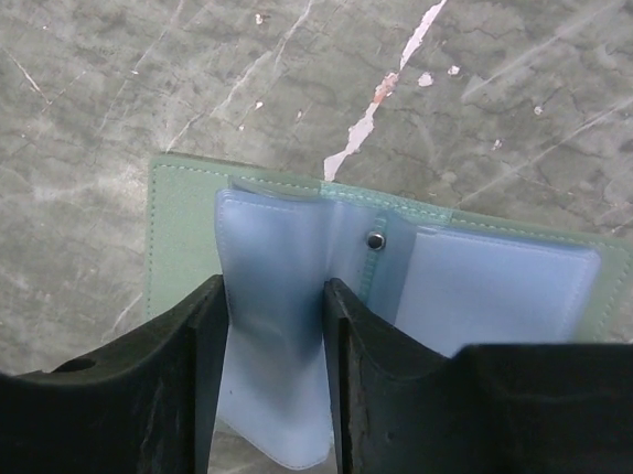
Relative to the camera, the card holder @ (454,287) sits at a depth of 6 in.
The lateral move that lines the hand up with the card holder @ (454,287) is 2 in right.
